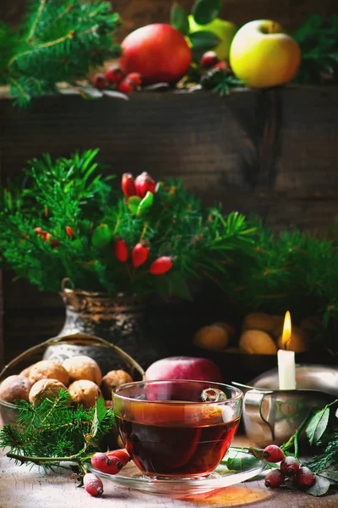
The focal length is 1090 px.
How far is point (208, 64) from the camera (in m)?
1.233
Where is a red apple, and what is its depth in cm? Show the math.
Position in the image: (184, 369)
Edges: (148, 368), (220, 371)
Size in the image = √((220 - 148)² + (371 - 368)²) = 72 px
Real size ≈ 6.8 cm
Distance from the camera = focal length × real size / size in the image = 1090 × 6.8 / 72 = 102.9 cm
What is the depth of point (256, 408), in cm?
94.0
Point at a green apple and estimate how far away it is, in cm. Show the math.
Position in the image: (264, 54)
Edges: (233, 38), (296, 72)
Size in the image = √((296 - 233)² + (72 - 38)²) = 72 px
Real size ≈ 7.7 cm
Distance from the camera = focal length × real size / size in the image = 1090 × 7.7 / 72 = 116.6 cm
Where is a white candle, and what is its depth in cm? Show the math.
Position in the image: (286, 359)
Edges: (286, 389), (287, 311)
Size in the image = √((287 - 286)² + (389 - 311)²) = 78 px
Real size ≈ 6.7 cm
Distance from the camera = focal length × real size / size in the image = 1090 × 6.7 / 78 = 93.6 cm
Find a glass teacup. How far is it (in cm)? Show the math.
Position in the image: (177, 424)
Edges: (117, 424), (237, 426)
Size in the image = √((237 - 117)² + (426 - 424)²) = 120 px
Real size ≈ 9.3 cm
Distance from the camera = focal length × real size / size in the image = 1090 × 9.3 / 120 = 84.5 cm
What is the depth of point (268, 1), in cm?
136.3
